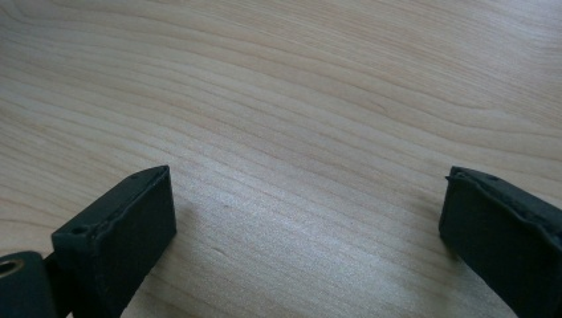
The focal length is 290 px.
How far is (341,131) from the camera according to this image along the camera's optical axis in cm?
11.5

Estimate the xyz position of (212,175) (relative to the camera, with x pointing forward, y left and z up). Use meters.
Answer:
(0.107, 0.025, -0.006)

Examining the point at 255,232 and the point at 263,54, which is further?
the point at 263,54

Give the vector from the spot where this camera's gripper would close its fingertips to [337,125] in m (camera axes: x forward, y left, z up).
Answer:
(0.004, -0.014, 0.020)

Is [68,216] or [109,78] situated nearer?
[68,216]

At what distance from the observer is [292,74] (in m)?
0.128

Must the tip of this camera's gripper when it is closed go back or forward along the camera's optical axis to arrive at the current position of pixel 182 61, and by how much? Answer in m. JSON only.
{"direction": "forward", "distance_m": 0.020}

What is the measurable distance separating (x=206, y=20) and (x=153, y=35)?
0.027 meters

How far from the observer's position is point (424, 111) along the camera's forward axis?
0.119 m

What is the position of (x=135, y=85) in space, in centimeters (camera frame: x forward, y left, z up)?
(12.6, 6.4, 3.2)

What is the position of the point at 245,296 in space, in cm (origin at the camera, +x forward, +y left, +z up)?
(8.9, 1.1, -4.3)

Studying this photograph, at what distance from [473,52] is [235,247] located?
0.450 feet

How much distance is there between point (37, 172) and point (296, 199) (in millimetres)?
98

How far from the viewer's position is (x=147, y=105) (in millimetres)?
121

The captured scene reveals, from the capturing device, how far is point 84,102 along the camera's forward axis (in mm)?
122

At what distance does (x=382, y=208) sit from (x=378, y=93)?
51 millimetres

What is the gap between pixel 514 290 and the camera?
62 millimetres

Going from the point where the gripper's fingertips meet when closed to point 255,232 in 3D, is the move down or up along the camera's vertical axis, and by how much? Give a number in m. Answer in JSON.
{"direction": "down", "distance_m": 0.018}

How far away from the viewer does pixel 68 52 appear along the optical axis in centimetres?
13.6

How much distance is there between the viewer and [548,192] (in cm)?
10.3

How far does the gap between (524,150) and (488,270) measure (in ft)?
0.222

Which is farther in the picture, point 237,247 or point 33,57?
point 33,57

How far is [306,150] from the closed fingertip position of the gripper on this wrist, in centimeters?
1.0

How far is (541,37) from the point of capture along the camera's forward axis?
0.138m
